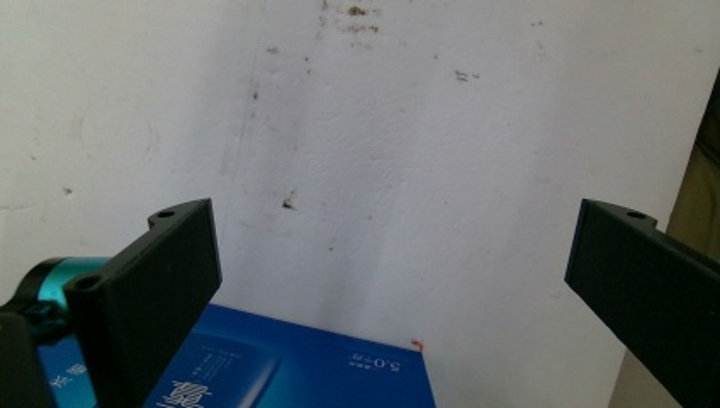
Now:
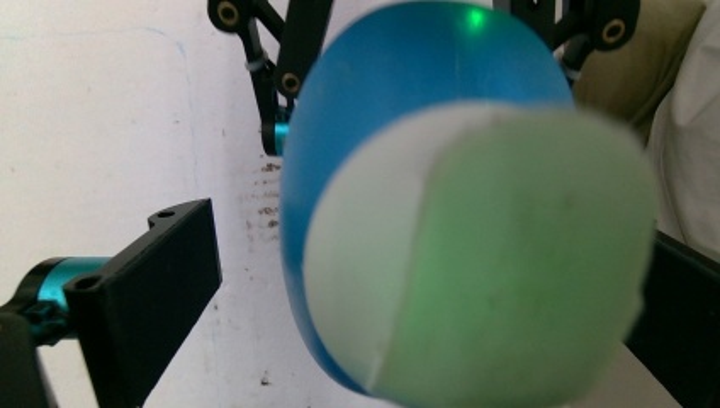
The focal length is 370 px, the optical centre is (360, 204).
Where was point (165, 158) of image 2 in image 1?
out of view
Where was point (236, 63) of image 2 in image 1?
out of view
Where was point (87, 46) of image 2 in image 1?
out of view
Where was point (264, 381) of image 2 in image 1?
[286, 203]
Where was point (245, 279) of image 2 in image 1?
[301, 71]
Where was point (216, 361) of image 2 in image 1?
[237, 162]
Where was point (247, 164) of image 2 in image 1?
out of view
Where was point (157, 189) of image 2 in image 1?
out of view
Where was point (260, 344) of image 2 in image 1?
[296, 156]
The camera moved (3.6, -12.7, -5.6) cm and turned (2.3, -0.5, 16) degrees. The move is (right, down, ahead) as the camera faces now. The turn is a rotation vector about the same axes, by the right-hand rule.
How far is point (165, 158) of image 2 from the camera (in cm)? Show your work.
In image 1: out of view, so can't triangulate
Estimated depth: about 29.9 cm
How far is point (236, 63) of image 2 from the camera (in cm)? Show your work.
In image 1: out of view, so can't triangulate
Estimated depth: about 29.4 cm
